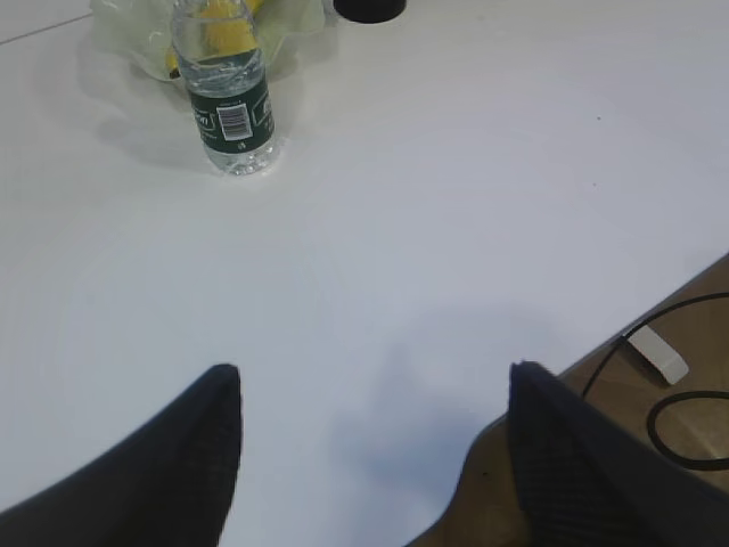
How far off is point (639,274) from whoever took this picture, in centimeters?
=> Seen from the camera, point (639,274) lies at a depth of 40.4 cm.
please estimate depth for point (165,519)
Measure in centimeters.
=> Measured from the camera, point (165,519) is 8.0 cm away.
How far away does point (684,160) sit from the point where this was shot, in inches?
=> Point (684,160) is at a depth of 18.6 in.
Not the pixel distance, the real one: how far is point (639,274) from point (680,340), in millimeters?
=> distance from point (639,274) to point (680,340) is roughly 866 mm
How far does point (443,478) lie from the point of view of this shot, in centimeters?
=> The depth of point (443,478) is 32.1 cm.
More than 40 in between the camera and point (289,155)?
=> no
